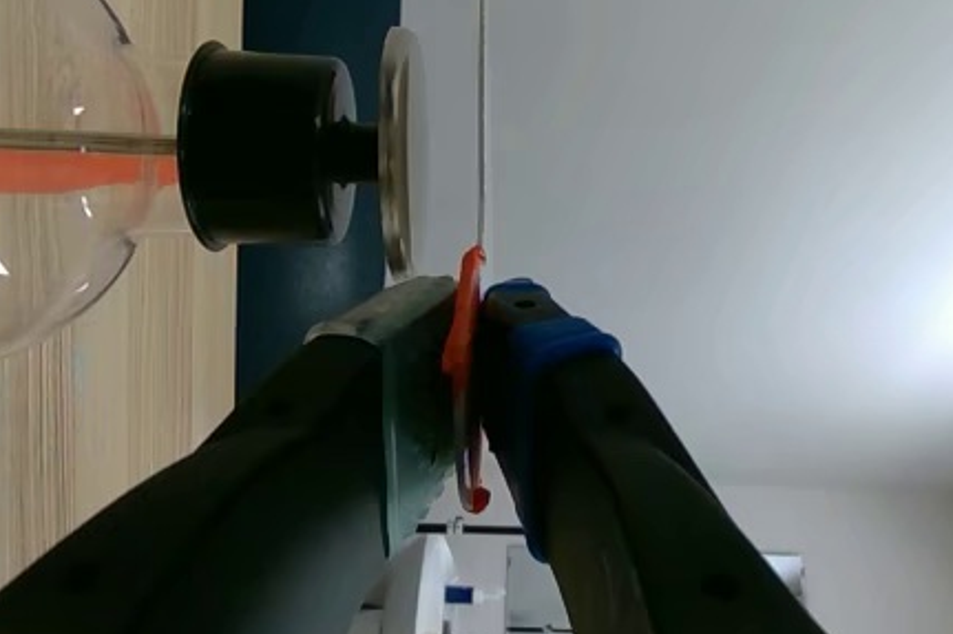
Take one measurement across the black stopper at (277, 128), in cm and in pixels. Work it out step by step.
Actual span ~ 3.3 cm
Opposite edges: (277, 56), (277, 241)
Span in pixels = 241 - 56 = 185 px
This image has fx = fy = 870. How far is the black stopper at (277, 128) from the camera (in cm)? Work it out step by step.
Distance = focal length * actual span / span in pixels = 870 * 3.3 / 185 = 15.5 cm
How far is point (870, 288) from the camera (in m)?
1.648
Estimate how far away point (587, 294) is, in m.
1.699
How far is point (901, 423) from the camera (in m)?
2.166
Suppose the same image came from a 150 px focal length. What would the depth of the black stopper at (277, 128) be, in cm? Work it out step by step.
Distance = focal length * actual span / span in pixels = 150 * 3.3 / 185 = 2.7 cm
